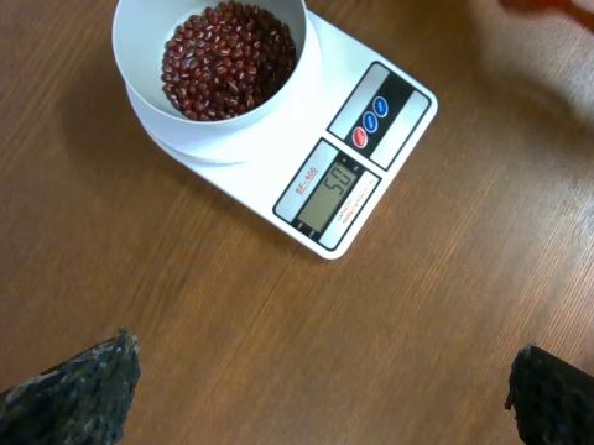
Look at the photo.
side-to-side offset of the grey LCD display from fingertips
3mm to the right
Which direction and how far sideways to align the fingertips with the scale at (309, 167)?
15mm to the left
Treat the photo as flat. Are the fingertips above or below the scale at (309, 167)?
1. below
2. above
1. below
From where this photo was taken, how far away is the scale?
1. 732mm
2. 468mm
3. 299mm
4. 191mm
3. 299mm
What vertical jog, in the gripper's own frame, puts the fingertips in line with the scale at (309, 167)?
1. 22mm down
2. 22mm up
1. 22mm down
